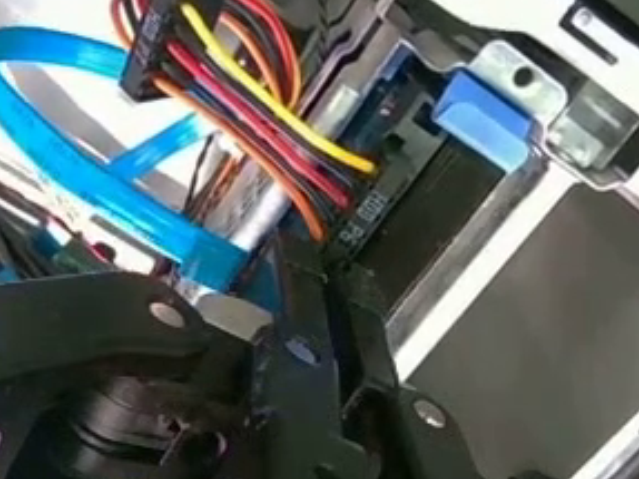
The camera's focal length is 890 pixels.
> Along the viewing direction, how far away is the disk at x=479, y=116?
about 15.3 cm
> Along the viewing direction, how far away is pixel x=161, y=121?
about 31.8 cm
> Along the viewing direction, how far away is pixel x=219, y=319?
about 12.9 cm
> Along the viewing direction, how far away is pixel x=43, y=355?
about 9.3 cm
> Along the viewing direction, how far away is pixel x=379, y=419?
about 13.0 cm
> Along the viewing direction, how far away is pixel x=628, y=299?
about 22.0 cm
